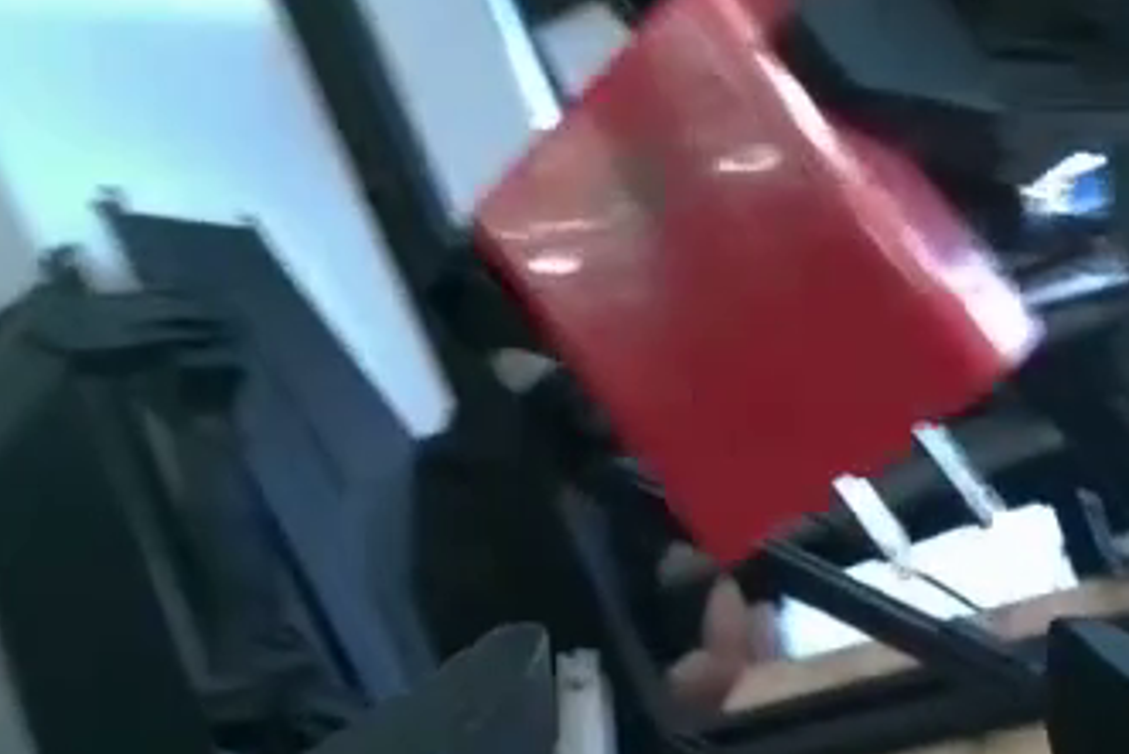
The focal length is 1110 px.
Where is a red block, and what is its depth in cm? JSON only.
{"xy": [772, 301], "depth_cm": 12.7}
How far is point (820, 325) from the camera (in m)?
0.13
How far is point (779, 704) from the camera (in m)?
0.69
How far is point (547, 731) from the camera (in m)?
0.10
